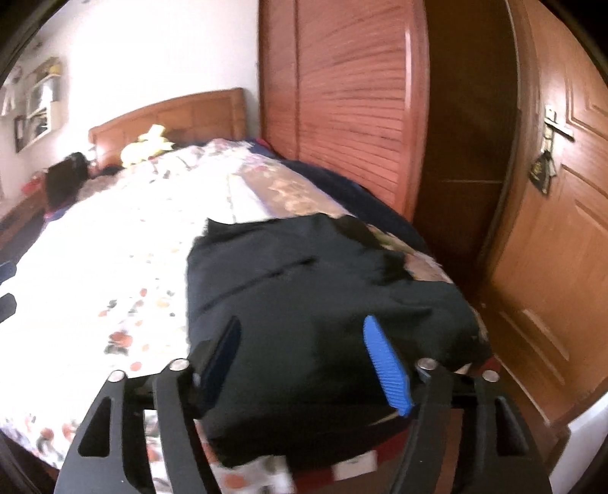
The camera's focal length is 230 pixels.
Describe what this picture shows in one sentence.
A gripper is in front of a bed with a floral sheet and a piece of black clothing on it, in a bedroom with a wooden wardrobe and a wooden door.
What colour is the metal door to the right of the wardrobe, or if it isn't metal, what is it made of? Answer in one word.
Wood
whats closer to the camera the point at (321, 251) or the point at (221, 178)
The point at (321, 251)
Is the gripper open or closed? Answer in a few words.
It is open.
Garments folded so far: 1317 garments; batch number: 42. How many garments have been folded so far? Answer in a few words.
1317 garments
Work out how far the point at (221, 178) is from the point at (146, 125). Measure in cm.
142.5 cm
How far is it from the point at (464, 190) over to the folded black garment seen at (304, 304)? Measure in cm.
58.2 cm
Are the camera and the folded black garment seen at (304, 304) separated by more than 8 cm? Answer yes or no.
Yes
